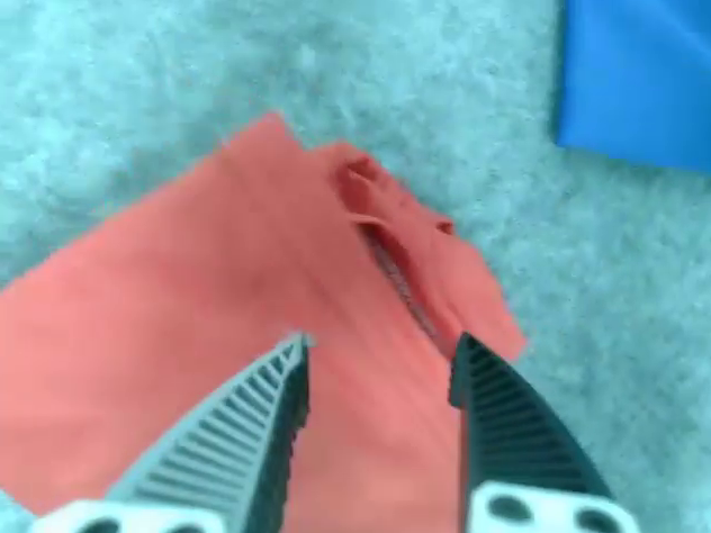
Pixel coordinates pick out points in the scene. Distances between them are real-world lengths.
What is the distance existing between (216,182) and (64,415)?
3.91 inches

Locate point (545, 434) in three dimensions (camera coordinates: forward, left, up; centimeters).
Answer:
(9.1, -3.4, -3.0)

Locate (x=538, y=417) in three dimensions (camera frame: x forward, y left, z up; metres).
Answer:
(0.095, -0.034, -0.028)

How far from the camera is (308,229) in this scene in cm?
19.0

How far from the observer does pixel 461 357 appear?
116mm

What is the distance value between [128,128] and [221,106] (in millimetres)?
35

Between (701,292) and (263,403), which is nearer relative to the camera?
(263,403)

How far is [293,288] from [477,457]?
11.5 cm

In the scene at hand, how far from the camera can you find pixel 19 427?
18.2 centimetres

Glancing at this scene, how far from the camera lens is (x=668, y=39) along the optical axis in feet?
0.609

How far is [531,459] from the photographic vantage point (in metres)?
0.085

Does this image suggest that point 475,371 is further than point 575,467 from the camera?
Yes

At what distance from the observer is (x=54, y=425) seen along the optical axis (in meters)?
0.183

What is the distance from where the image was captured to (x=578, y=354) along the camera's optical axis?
205 millimetres

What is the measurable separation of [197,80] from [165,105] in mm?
15

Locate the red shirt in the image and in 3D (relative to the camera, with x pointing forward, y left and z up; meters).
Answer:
(198, 323), at (0.181, 0.056, -0.020)

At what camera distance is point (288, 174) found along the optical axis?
0.619 ft

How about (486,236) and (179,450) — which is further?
(486,236)
